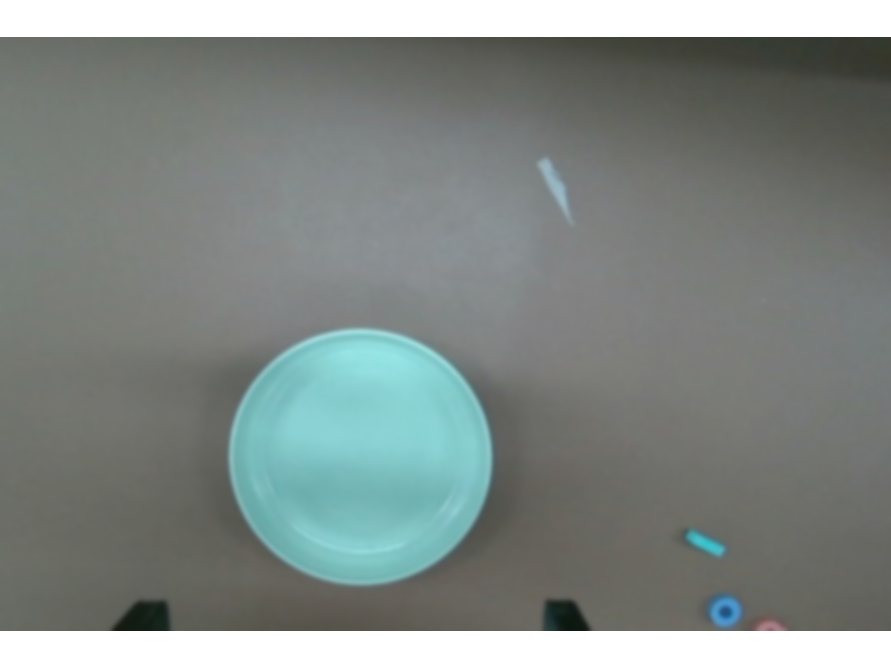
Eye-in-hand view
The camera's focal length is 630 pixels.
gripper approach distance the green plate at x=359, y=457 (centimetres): 33.4
